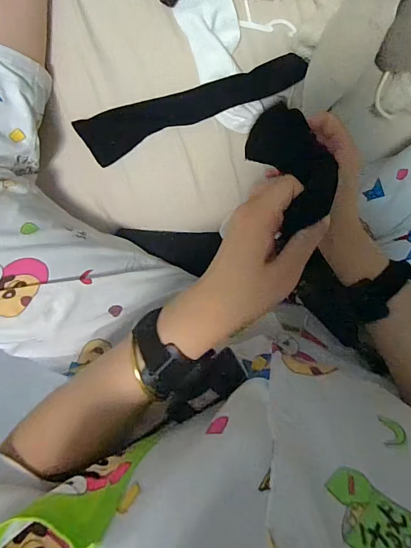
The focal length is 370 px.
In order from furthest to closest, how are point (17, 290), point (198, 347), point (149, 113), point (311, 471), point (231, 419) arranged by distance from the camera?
point (149, 113), point (17, 290), point (198, 347), point (231, 419), point (311, 471)

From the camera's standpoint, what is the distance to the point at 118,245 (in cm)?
49.0

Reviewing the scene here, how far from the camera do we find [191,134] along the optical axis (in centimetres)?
46.4

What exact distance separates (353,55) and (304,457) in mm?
366

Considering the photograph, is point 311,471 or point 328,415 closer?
point 311,471

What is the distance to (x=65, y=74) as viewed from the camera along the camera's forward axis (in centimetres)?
43.6

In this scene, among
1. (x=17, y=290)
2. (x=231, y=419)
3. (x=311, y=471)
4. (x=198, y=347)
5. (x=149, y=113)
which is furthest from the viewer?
(x=149, y=113)

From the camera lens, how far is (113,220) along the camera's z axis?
514 mm

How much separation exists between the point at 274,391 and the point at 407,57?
1.115ft

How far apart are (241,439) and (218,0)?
0.441 meters

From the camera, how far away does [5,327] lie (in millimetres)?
419

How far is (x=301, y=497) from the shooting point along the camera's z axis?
240 mm

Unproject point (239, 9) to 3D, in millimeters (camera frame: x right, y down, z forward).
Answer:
(41, -333, 391)

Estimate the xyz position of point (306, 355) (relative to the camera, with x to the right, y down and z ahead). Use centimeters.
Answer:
(9.3, 6.4, 37.3)

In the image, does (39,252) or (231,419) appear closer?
(231,419)

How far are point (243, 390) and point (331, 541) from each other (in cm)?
10.0

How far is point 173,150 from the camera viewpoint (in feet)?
1.562

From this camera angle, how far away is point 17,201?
404 mm

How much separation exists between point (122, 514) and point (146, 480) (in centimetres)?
1.9

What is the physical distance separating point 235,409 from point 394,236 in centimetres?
28.6

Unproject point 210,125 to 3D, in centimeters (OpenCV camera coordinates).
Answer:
(0.6, -20.1, 45.5)

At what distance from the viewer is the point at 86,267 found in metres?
0.446

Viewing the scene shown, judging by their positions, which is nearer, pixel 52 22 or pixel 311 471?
pixel 311 471
